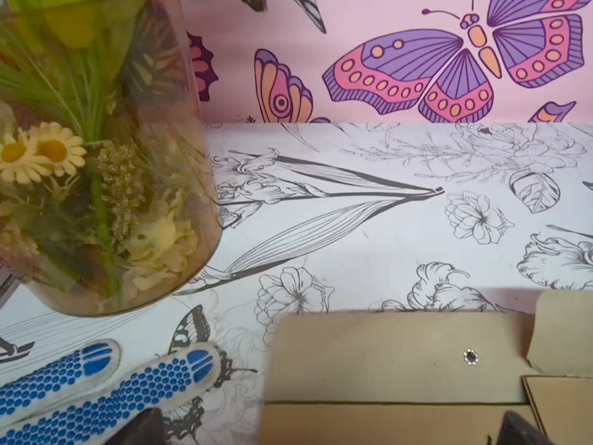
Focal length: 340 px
- How do the surface at [352, 381] and the surface at [409, 134] compare, which is closer to the camera?
- The surface at [352, 381].
- between the surface at [414, 416] and the surface at [55, 294] which is further from camera
- The surface at [55, 294].
- Give me the depth of the surface at [133, 301].
- 0.237 metres.
- Need depth of the surface at [64, 146] from the camera.
- 0.172 metres.
- depth of the surface at [130, 150]
- 0.194 metres.
